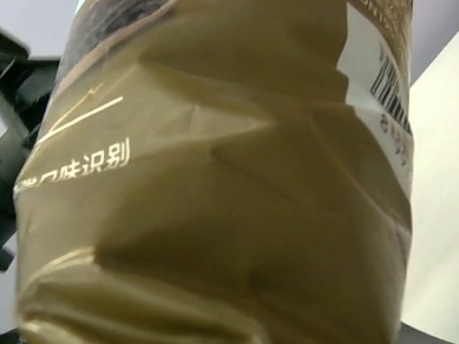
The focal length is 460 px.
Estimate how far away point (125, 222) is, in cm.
6.4
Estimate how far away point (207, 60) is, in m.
0.08
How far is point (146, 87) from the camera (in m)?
0.08
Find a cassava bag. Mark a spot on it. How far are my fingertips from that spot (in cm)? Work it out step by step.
Where the fingertips would meet: pixel (216, 253), depth ≈ 14.9 cm
Cassava bag: pixel (212, 185), depth ≈ 6.6 cm
Ahead = object depth − fingertip depth = 6.6 − 14.9 = -8.3 cm
Right of the fingertips ≈ 0.1 cm
Down from the fingertips ≈ -2.1 cm
Total distance = √(ahead² + right² + down²) = √((-8.3)² + 0.1² + (-2.1)²) = 8.6 cm
